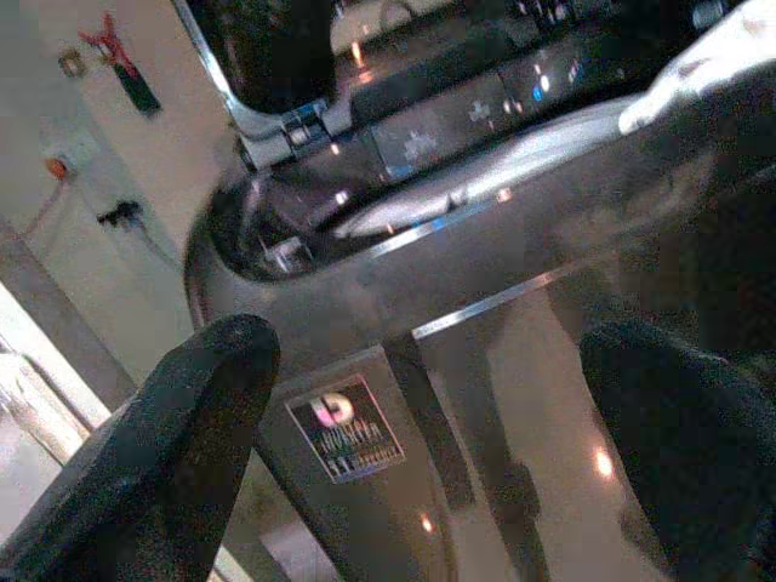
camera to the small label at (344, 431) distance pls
About 28.2cm.

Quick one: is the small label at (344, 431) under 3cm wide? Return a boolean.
False

